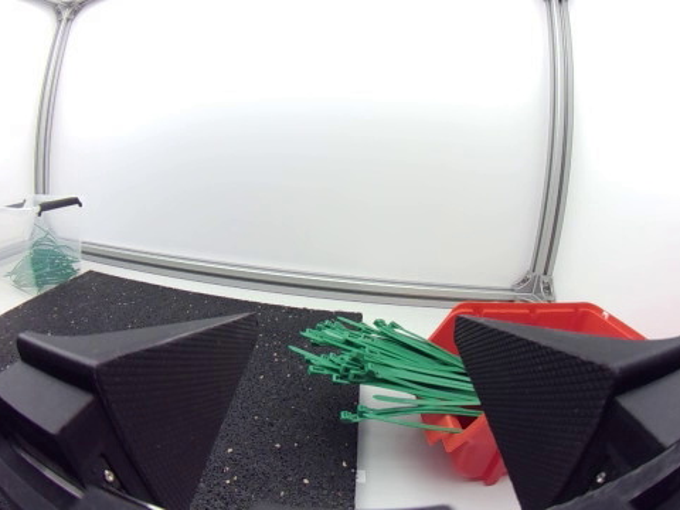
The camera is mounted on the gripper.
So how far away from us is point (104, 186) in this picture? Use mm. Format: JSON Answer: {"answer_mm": 647}
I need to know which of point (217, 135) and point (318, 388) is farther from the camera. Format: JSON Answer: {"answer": "point (217, 135)"}
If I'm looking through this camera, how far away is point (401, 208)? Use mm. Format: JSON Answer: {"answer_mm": 608}
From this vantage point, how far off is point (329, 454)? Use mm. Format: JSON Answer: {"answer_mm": 243}
